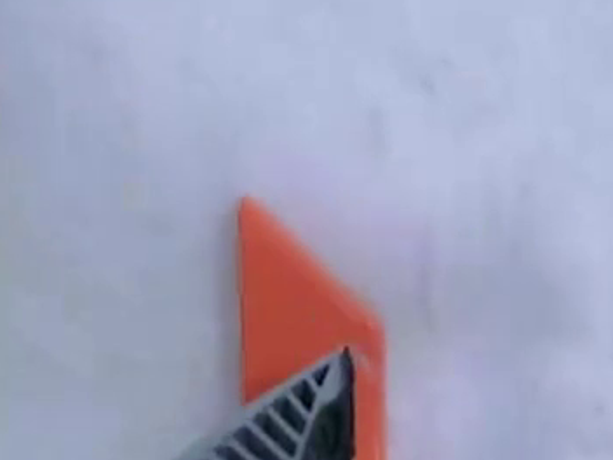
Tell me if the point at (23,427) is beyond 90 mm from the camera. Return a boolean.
true
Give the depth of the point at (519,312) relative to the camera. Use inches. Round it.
5 in
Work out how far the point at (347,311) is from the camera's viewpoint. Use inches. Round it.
6 in
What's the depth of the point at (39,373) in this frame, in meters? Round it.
0.16 m
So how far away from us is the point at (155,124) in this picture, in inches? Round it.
6 in
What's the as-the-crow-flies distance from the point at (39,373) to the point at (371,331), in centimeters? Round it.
6 cm
